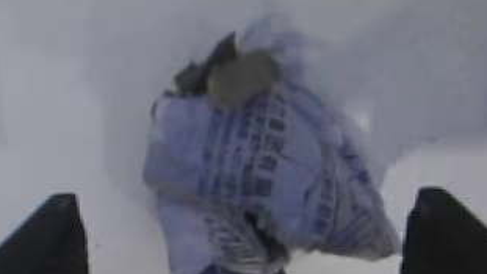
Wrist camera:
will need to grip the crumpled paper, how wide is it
0.041 meters
